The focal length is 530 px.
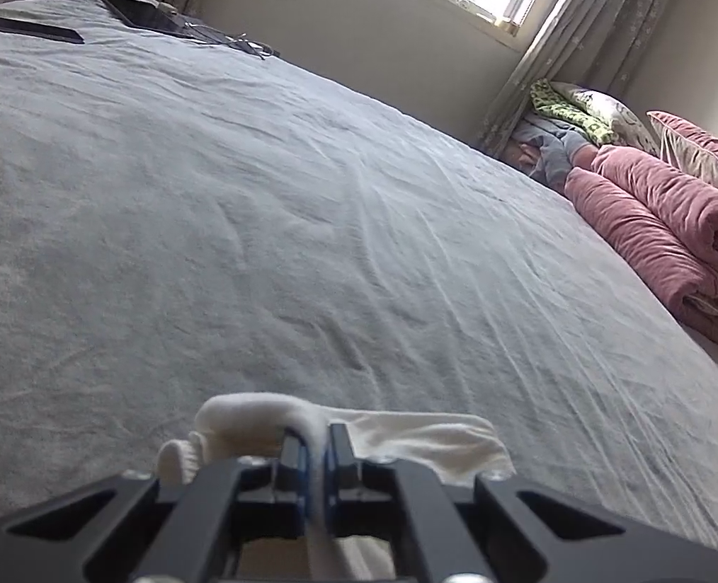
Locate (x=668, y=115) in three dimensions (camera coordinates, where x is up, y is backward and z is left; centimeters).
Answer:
(54.7, -138.0, -97.0)

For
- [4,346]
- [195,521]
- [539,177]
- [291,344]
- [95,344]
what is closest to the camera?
[195,521]

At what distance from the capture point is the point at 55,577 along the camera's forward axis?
0.176ft

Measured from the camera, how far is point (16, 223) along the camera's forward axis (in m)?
0.268

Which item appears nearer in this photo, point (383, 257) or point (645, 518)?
point (645, 518)

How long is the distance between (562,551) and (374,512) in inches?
1.78

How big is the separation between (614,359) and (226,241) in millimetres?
467

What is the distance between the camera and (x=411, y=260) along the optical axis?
509 millimetres

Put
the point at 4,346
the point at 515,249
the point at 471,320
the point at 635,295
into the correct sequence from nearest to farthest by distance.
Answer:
1. the point at 4,346
2. the point at 471,320
3. the point at 515,249
4. the point at 635,295

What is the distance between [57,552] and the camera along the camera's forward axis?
0.059 meters

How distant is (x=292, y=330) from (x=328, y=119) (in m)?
0.656

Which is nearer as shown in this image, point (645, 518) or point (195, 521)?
point (195, 521)

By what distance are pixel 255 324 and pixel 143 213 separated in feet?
0.404

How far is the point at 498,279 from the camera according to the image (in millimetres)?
584

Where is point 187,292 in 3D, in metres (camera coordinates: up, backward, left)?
(0.000, -0.298, 0.099)

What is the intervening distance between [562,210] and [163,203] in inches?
47.35

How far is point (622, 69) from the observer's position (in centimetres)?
227.1

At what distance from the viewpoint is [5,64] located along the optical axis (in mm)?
478

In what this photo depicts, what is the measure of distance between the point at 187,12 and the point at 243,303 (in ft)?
6.981

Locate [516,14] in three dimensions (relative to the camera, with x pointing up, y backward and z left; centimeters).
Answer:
(134.9, -226.1, -79.1)

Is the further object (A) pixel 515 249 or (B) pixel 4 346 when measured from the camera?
(A) pixel 515 249

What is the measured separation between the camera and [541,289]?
651 millimetres

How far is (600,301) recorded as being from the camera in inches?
30.11
